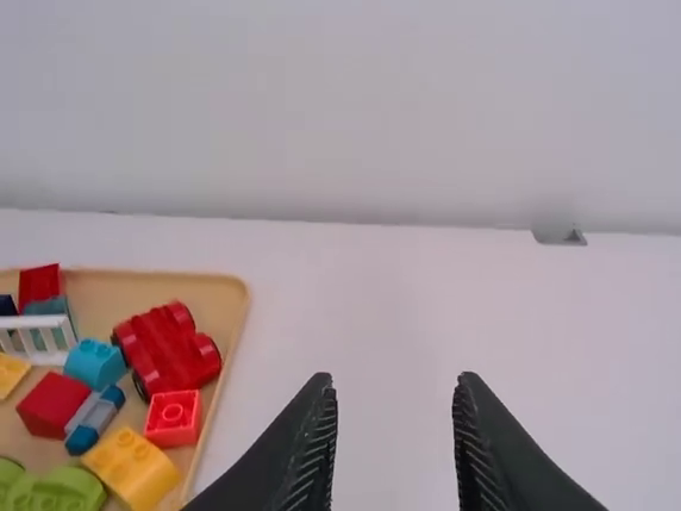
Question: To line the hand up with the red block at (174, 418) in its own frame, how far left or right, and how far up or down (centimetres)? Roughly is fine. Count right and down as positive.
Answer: (-15, 19)

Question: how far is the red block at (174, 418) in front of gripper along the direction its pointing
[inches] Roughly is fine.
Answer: 6

